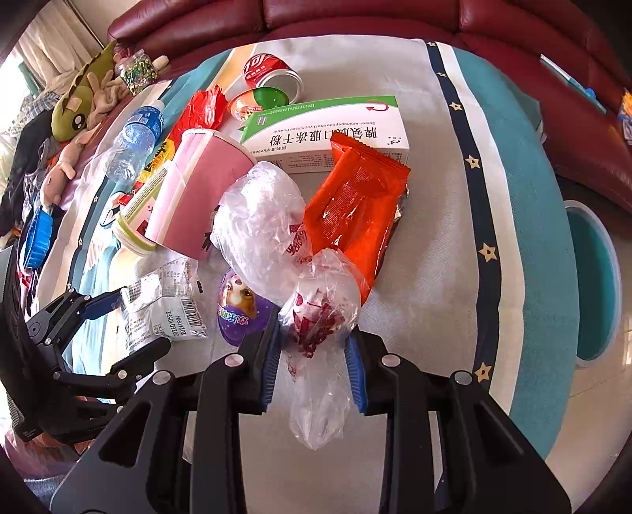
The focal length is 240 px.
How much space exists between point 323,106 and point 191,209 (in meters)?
0.146

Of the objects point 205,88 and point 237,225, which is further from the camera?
point 205,88

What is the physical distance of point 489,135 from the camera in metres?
0.184

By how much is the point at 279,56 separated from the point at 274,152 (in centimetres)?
28.8

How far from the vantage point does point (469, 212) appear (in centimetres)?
16.5

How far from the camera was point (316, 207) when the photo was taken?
5.96 inches

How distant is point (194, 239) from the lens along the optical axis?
154 mm

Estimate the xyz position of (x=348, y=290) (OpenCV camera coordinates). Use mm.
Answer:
(15, 15, 98)

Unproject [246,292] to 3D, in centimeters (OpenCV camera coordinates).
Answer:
(-4.3, 2.5, 15.6)

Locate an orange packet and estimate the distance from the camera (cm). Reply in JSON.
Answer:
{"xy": [355, 209], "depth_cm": 16.0}

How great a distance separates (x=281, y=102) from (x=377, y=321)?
9.01 inches

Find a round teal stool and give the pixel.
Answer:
(593, 276)

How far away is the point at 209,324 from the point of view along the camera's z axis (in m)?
0.177

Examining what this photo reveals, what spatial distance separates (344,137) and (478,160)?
134mm

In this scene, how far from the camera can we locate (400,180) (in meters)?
0.164

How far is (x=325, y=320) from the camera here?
0.097 m

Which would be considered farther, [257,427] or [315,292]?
[257,427]

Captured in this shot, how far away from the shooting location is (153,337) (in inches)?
5.96

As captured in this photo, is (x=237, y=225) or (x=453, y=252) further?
(x=453, y=252)
